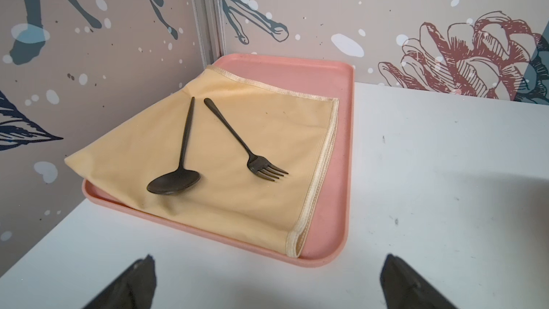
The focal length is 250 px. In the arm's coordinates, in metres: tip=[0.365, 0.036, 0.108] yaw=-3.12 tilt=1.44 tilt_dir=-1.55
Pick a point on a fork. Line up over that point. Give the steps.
Fork: pixel (263, 169)
Where the gripper would land: below the picture
Gap right in the picture ≈ -0.006 m
Gap up in the picture ≈ 0.145 m
Picture right, in the arm's axes = (cos(yaw), sin(yaw)) = (cos(-3.12), sin(-3.12)) = (-1.000, -0.022)
Picture up, in the arm's axes = (-sin(yaw), cos(yaw)) = (0.022, -1.000)
Move = gap right · picture right + gap up · picture up = -0.006 · (-1.000, -0.022) + 0.145 · (0.022, -1.000) = (0.009, -0.145) m
New position = tip + move = (0.365, 0.036) + (0.009, -0.145) = (0.374, -0.109) m
Length of the move = √(0.009² + (-0.145)²) = 0.145 m
Already lined up (within 0.02 m)? 0.145 ≥ 0.02, so no
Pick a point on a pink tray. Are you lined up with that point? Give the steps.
Pink tray: pixel (314, 76)
Where the gripper would land: below the picture
Gap right in the picture ≈ 0.084 m
Gap up in the picture ≈ 0.372 m
Picture right, in the arm's axes = (cos(yaw), sin(yaw)) = (cos(-3.12), sin(-3.12)) = (-1.000, -0.022)
Picture up, in the arm's axes = (-sin(yaw), cos(yaw)) = (0.022, -1.000)
Move = gap right · picture right + gap up · picture up = 0.084 · (-1.000, -0.022) + 0.372 · (0.022, -1.000) = (-0.076, -0.374) m
New position = tip + move = (0.365, 0.036) + (-0.076, -0.374) = (0.289, -0.338) m
Length of the move = √((-0.076)² + (-0.374)²) = 0.382 m
Lined up (within 0.02 m)? 0.382 ≥ 0.02, so no
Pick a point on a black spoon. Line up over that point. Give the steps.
Black spoon: pixel (171, 183)
Where the gripper would land: below the picture
Gap right in the picture ≈ -0.096 m
Gap up in the picture ≈ 0.120 m
Picture right, in the arm's axes = (cos(yaw), sin(yaw)) = (cos(-3.12), sin(-3.12)) = (-1.000, -0.022)
Picture up, in the arm's axes = (-sin(yaw), cos(yaw)) = (0.022, -1.000)
Move = gap right · picture right + gap up · picture up = -0.096 · (-1.000, -0.022) + 0.120 · (0.022, -1.000) = (0.099, -0.118) m
New position = tip + move = (0.365, 0.036) + (0.099, -0.118) = (0.464, -0.082) m
Length of the move = √(0.099² + (-0.118)²) = 0.154 m
Already lined up (within 0.02 m)? 0.154 ≥ 0.02, so no
